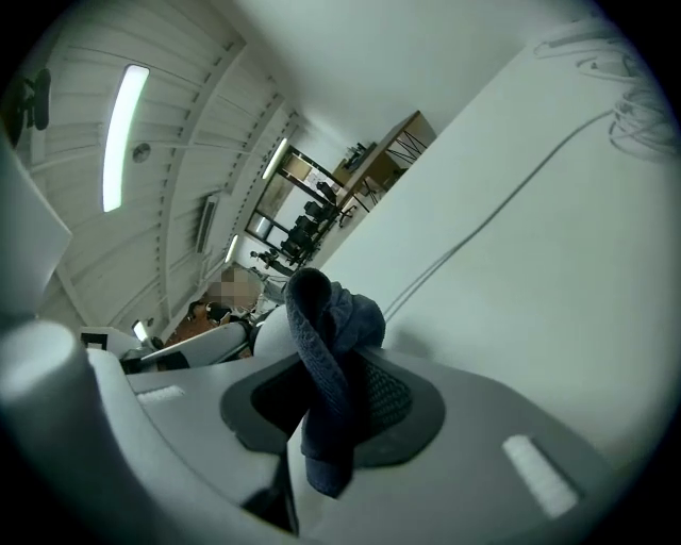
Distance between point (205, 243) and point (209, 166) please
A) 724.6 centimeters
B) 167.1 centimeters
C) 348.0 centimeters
B
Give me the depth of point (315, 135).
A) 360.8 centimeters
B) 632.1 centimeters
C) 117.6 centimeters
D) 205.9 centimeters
A
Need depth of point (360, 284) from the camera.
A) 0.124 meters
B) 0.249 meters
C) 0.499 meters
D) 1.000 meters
B
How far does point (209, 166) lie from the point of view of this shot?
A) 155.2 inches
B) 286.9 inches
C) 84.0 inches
C
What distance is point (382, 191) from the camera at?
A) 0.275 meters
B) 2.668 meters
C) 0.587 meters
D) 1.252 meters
B
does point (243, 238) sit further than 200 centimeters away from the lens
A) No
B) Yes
B
